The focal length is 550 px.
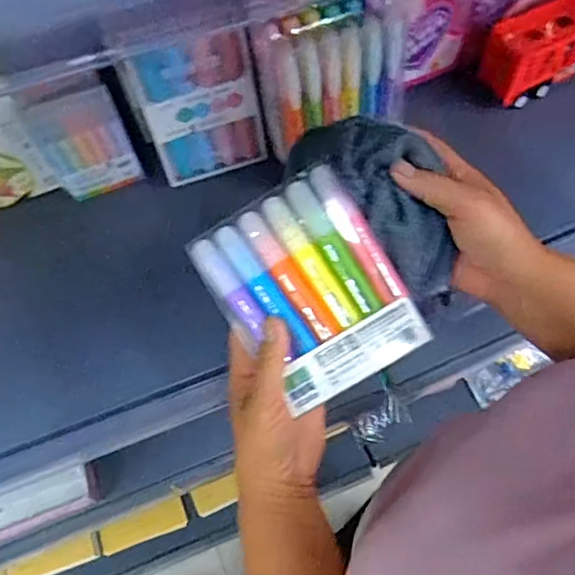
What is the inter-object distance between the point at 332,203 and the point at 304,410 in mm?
150

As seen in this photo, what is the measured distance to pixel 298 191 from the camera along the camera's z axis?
409 mm

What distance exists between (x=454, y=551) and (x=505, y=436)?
0.090 metres

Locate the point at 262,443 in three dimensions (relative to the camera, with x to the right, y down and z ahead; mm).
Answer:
(-18, 113, 391)

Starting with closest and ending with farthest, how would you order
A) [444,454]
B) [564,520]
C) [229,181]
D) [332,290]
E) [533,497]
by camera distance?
1. [564,520]
2. [533,497]
3. [444,454]
4. [332,290]
5. [229,181]

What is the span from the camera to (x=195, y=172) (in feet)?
2.008

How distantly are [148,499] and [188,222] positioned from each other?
1.407 ft

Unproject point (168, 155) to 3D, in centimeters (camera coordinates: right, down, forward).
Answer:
(-12.0, -13.2, 58.8)

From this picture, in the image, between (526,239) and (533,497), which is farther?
(526,239)

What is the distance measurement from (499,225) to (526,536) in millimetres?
210

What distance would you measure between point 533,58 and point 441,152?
262 millimetres

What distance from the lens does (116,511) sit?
0.799 metres

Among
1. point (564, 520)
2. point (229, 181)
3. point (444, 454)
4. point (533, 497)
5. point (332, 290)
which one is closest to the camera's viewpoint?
point (564, 520)

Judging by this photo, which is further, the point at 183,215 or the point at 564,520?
the point at 183,215

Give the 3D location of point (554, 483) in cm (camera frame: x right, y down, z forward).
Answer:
(13.9, 10.1, 27.1)

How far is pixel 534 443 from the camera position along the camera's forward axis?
0.310 m

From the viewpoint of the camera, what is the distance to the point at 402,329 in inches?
15.36

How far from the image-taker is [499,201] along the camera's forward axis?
15.64 inches

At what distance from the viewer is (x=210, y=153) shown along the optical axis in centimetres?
60.0

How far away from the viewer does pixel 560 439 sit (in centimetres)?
29.6

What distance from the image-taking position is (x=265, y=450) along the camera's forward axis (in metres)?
0.390

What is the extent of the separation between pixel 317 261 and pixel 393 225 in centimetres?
6.0

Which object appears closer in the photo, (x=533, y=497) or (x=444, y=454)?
(x=533, y=497)
